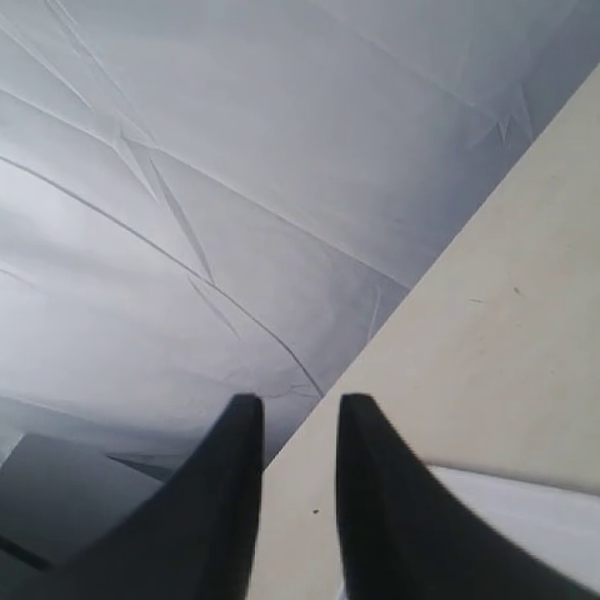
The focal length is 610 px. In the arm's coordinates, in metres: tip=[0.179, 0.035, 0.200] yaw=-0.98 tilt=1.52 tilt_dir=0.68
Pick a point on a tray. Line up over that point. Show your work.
Tray: at (575, 531)
Spot straight below the gripper: right of the image
Offset right in the image ~ -0.086 m
Offset up in the image ~ 0.143 m
Image right, in the arm's axes = (cos(yaw), sin(yaw)) = (cos(-0.98), sin(-0.98)) = (0.557, -0.830)
Image up, in the arm's axes = (-sin(yaw), cos(yaw)) = (0.830, 0.557)
Move = offset right * image right + offset up * image up = -0.086 * (0.557, -0.830) + 0.143 * (0.830, 0.557) = (0.071, 0.151) m
Target = tip + move = (0.179, 0.035) + (0.071, 0.151) = (0.250, 0.186) m
Distance to move = sqrt(0.071**2 + 0.151**2) = 0.167 m
Lined up to begin with (within 0.02 m)? 0.167 >= 0.02, so no
